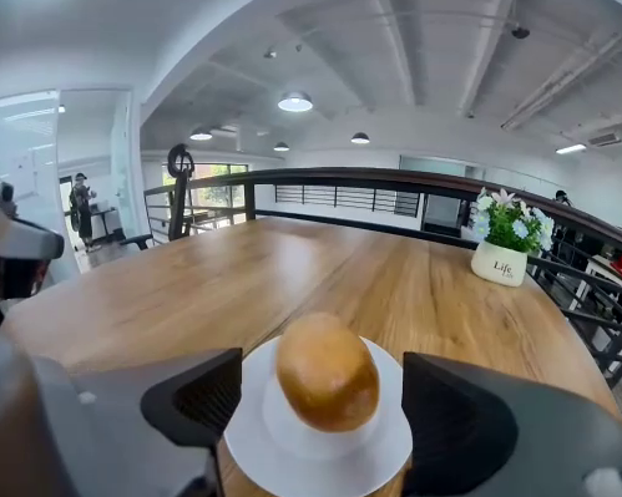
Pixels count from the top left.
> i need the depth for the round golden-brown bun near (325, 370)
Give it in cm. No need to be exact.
10 centimeters
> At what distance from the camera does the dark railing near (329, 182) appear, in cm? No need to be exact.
81 centimeters
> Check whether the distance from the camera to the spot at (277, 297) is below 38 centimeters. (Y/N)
Y
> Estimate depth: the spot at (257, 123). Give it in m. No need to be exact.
4.84 meters
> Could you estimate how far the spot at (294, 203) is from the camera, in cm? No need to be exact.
719 centimeters
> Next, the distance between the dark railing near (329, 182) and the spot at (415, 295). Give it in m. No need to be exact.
0.66 meters
